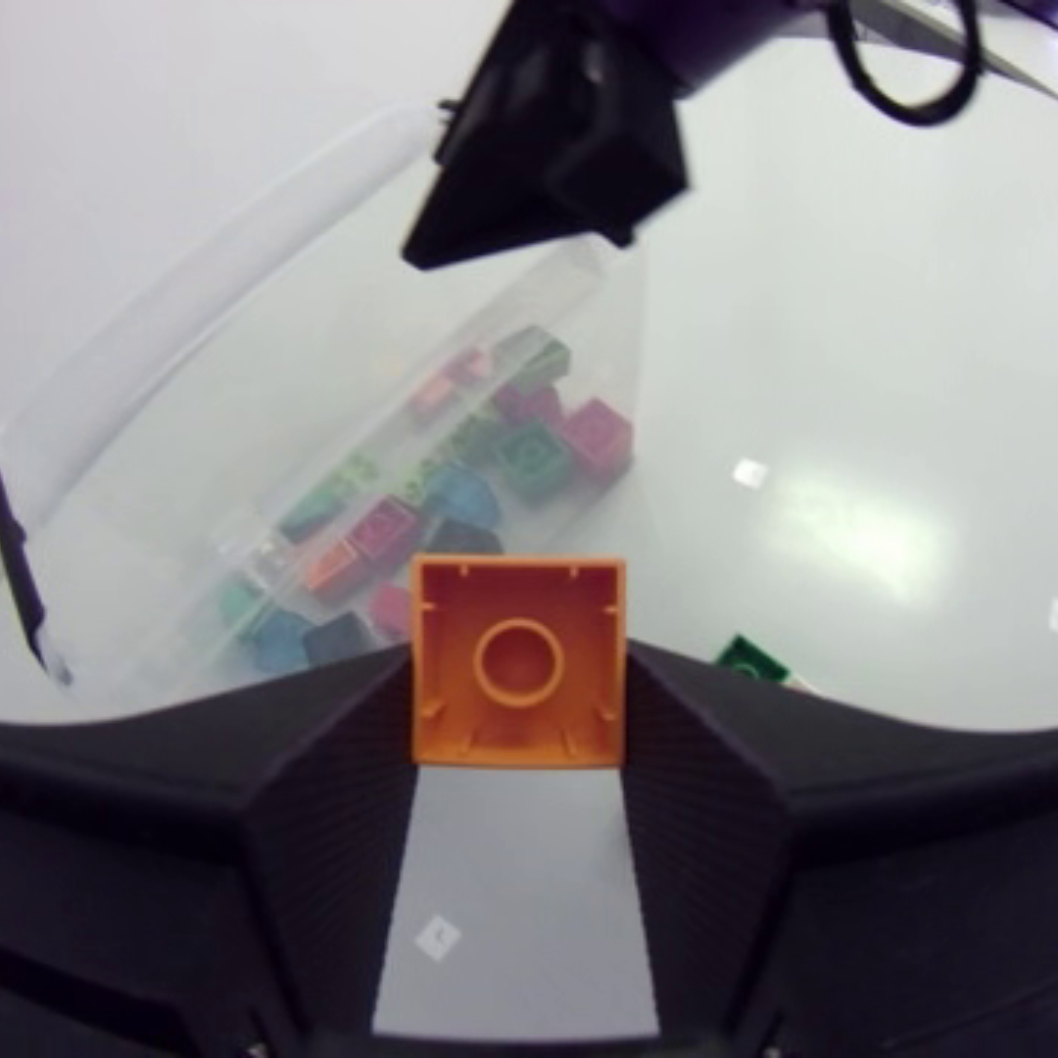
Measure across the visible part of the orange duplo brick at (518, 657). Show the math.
True span ≈ 3.3 cm
Edges: (518, 556), (518, 765)
Span in pixels = 765 − 556 = 209 px
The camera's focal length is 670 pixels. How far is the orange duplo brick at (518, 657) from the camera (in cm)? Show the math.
Distance from the camera = focal length × true span ÷ span in pixels = 670 × 3.3 ÷ 209 = 10.6 cm
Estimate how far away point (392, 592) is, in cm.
24.8
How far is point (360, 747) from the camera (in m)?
0.069
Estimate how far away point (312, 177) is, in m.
0.304
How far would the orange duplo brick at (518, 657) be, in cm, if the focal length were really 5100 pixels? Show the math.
Distance from the camera = focal length × true span ÷ span in pixels = 5100 × 3.3 ÷ 209 = 80.5 cm
